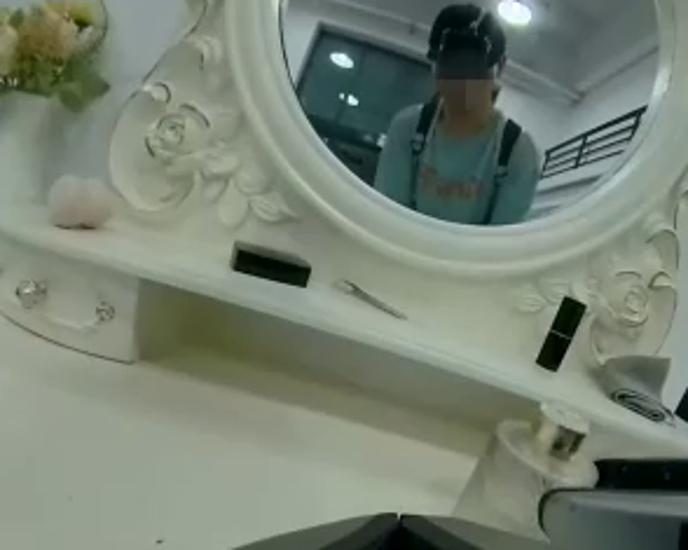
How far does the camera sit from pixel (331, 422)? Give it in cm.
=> Somewhere near 27.1 centimeters.
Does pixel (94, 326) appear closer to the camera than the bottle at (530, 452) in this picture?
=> No.
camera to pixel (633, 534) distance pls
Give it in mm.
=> 79 millimeters, roughly.
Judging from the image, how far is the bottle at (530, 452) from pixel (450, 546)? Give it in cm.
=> I get 11.2 centimeters.
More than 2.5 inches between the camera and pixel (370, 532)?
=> Yes.
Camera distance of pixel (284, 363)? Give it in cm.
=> Maybe 34.4 centimeters.
